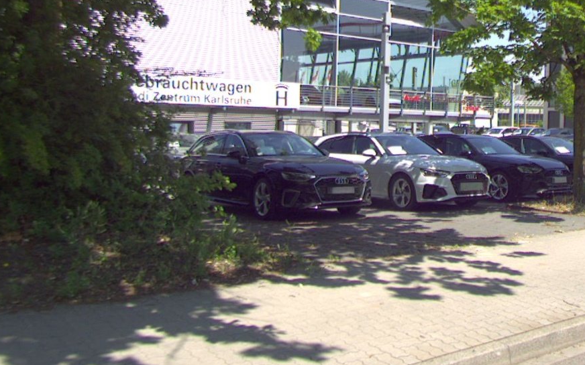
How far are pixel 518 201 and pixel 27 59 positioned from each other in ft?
28.3

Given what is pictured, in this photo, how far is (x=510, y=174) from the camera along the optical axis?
1303cm

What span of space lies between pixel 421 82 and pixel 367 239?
29773 mm

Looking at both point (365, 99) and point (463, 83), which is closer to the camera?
point (463, 83)

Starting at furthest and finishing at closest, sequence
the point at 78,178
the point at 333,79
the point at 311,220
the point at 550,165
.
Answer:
the point at 333,79
the point at 550,165
the point at 311,220
the point at 78,178

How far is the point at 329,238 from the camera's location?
809 centimetres

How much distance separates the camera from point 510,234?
324 inches

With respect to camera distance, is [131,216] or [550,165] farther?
[550,165]

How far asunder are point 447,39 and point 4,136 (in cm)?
862

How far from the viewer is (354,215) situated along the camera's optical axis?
10.8 m

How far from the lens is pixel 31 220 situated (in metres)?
6.26

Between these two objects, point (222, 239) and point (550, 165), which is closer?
point (222, 239)

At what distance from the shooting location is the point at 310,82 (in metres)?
27.9

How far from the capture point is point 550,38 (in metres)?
13.3

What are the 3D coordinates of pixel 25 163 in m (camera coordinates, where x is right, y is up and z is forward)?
(-2.09, 0.16, 5.70)

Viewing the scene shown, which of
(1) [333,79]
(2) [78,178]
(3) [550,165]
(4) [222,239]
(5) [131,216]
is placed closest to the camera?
(2) [78,178]

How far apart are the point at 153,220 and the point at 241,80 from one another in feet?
66.5

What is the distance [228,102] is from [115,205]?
19.8 meters

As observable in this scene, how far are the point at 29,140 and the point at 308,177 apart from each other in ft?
16.7

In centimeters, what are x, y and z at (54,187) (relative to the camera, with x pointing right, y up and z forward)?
(-212, -3, 647)

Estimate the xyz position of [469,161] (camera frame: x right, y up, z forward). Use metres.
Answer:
(3.19, 0.35, 11.70)

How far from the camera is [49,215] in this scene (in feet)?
20.3

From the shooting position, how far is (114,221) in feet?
21.4
